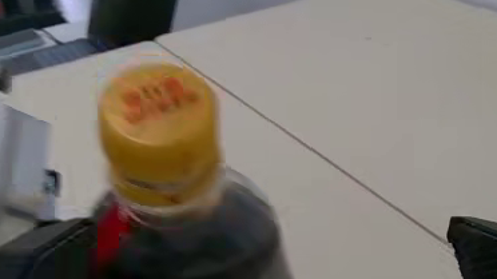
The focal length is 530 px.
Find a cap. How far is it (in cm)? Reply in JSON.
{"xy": [158, 130], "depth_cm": 11.7}
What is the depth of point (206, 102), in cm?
12.1
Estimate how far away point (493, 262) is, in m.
0.087
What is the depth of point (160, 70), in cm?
12.7
